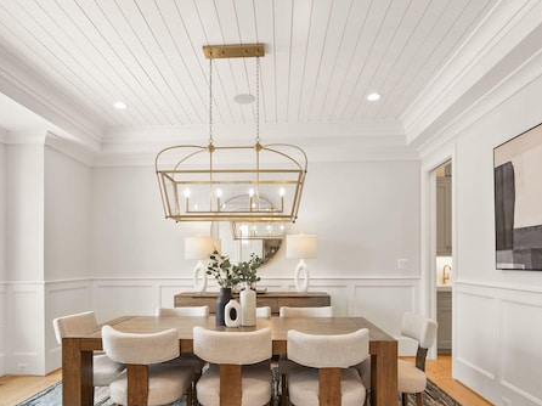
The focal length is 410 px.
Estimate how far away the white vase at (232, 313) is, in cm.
300.6
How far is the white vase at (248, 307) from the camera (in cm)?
305.5
